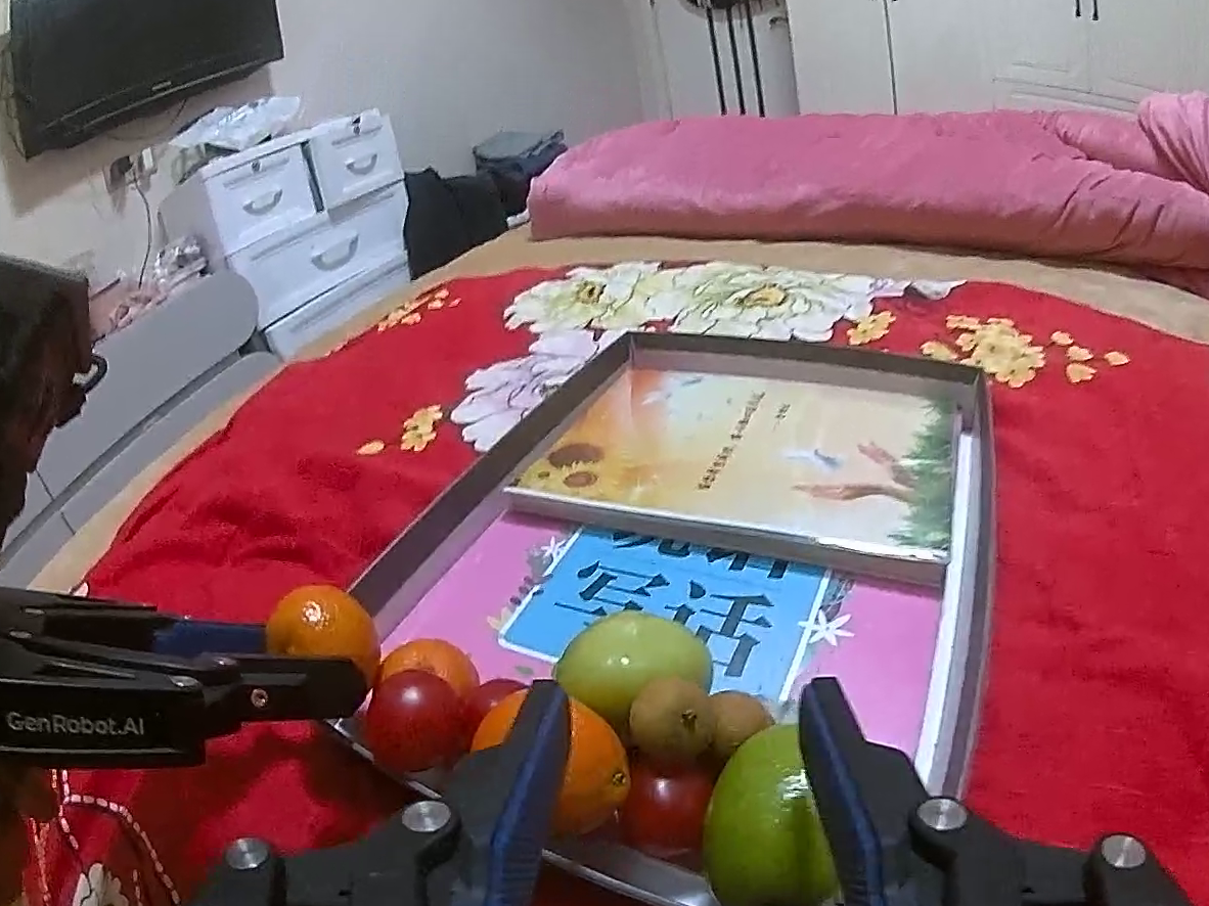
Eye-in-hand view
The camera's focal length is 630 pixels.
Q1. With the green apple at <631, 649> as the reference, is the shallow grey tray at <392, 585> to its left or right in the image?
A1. left

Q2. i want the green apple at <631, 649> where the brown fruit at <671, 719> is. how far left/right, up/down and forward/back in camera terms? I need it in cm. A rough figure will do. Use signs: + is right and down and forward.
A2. 1, 2, -2

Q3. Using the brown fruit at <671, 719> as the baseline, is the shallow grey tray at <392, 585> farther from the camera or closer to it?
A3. farther

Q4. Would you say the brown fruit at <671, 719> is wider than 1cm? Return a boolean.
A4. True

